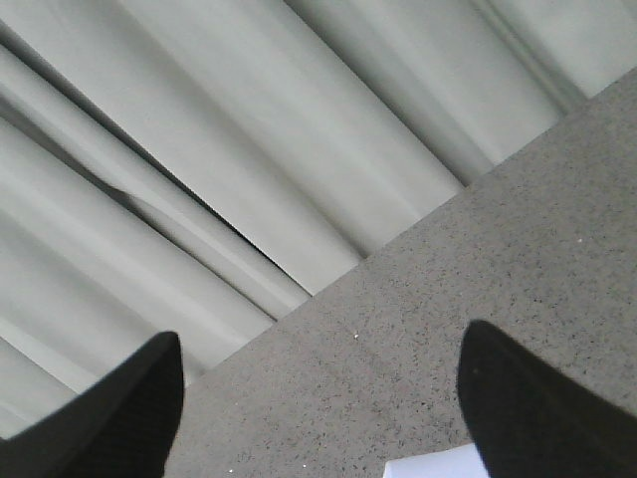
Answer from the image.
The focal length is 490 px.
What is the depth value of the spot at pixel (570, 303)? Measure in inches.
The depth is 15.2 inches.
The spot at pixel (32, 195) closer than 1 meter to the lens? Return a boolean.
true
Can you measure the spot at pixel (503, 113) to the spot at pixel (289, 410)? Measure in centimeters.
Roughly 42.7 centimeters in a straight line.
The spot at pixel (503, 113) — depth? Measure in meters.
Depth: 0.580 meters.
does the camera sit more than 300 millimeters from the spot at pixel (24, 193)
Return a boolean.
true
